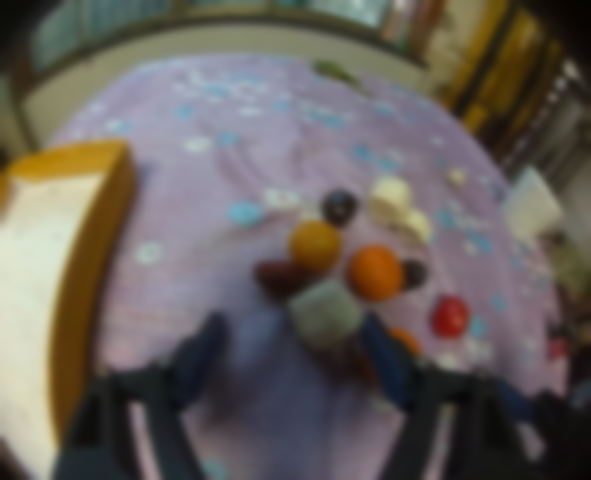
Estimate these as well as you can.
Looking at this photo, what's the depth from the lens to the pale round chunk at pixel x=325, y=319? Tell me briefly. 9.9 centimeters or so.
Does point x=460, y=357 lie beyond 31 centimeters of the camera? no
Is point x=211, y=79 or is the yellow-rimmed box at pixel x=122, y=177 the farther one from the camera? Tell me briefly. Farther: point x=211, y=79
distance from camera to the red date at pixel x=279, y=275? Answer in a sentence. I'd estimate 12.5 centimeters.
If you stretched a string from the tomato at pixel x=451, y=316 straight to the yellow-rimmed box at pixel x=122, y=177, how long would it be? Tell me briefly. Roughly 25.1 centimeters.
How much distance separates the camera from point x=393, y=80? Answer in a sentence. The depth is 90.9 centimeters.
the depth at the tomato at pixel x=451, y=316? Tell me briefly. 12.1 centimeters from the camera.
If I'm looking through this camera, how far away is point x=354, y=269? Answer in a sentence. It's about 13.1 centimeters away.
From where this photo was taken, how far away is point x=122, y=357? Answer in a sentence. It's roughly 9.5 centimeters from the lens.
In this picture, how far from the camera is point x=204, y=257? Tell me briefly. Roughly 13.6 centimeters from the viewpoint.
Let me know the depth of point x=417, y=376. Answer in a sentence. That's 6.2 centimeters.
